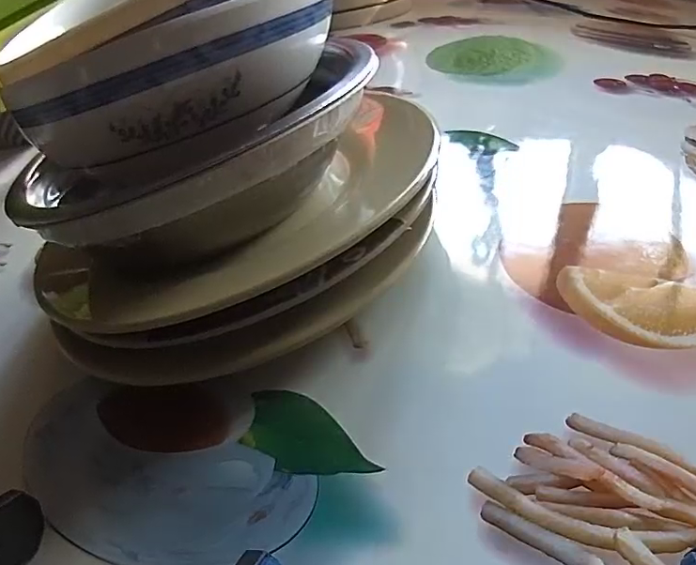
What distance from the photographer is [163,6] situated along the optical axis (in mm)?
123

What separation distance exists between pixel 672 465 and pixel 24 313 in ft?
0.82

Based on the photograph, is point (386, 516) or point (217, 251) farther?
point (217, 251)

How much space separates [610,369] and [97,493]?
0.15 meters

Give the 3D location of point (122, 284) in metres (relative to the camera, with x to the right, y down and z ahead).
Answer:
(-0.067, -0.002, 0.163)

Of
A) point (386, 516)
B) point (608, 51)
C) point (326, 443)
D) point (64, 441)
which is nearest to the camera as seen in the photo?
point (386, 516)

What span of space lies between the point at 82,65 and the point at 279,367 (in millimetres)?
102

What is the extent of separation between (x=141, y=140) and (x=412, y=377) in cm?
9.9

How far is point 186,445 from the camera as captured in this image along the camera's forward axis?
15.4cm

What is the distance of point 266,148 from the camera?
14.1 cm

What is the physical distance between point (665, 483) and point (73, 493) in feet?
0.53

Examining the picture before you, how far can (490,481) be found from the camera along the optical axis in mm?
125

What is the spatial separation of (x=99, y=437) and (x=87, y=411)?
0.045ft

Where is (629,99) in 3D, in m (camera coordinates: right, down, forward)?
(0.147, -0.107, 0.281)

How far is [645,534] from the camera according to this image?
0.11 metres

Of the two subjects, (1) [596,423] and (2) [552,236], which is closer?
(1) [596,423]

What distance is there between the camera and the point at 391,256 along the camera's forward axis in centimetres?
16.7

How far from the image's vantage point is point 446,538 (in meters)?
0.12

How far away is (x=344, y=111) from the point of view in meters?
0.15

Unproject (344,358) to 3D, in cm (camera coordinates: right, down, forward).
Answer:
(-0.1, 2.2, 16.6)

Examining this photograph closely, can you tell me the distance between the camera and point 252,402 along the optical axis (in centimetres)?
16.0

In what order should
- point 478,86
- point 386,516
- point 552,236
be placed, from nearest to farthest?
point 386,516 < point 552,236 < point 478,86
